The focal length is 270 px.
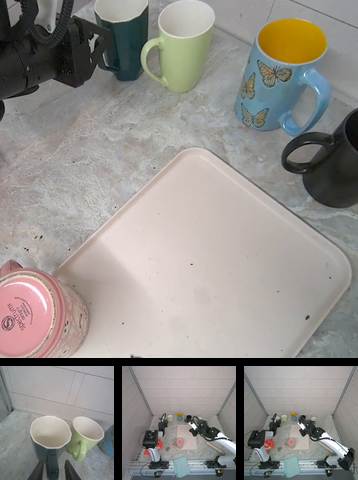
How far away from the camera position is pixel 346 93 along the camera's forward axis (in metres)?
0.55

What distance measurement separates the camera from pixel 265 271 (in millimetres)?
368

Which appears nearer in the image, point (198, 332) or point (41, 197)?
point (198, 332)

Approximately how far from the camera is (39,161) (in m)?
0.43

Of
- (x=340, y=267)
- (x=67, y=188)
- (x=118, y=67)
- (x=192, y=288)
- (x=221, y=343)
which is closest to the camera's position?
(x=221, y=343)

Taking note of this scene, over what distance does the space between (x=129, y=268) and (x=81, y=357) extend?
121 mm

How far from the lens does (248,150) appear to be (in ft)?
1.53

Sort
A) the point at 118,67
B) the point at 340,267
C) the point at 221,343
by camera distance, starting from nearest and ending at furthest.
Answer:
the point at 221,343 → the point at 340,267 → the point at 118,67

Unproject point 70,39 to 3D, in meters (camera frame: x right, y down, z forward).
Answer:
(-0.130, -0.152, 0.322)

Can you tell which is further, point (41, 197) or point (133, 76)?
point (133, 76)

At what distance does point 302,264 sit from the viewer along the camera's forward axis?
0.38 m

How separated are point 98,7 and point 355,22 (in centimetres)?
38.6

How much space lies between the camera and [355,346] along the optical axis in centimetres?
33.7

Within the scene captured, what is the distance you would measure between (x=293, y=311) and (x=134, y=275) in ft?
0.65

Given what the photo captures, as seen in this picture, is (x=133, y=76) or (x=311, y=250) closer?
(x=311, y=250)

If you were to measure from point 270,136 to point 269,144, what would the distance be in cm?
1.5

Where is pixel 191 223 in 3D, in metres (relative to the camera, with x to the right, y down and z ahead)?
(0.013, 0.062, 0.393)

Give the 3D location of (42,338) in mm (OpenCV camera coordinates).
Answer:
(-118, 130, 201)

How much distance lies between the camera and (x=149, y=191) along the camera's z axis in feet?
1.36

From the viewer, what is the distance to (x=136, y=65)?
0.50 metres

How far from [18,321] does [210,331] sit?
0.734 ft

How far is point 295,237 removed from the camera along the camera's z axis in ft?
1.30

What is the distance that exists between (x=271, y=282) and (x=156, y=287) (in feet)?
0.48
